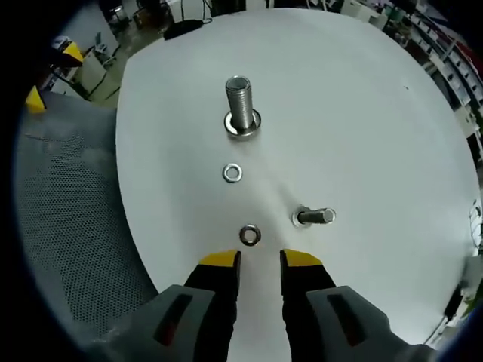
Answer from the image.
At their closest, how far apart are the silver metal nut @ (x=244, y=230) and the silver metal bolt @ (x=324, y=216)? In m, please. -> 0.035
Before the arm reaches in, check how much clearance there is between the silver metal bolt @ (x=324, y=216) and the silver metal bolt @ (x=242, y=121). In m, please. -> 0.081
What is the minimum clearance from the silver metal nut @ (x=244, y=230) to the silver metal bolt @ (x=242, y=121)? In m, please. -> 0.078
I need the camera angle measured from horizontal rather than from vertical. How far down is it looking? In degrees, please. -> 75
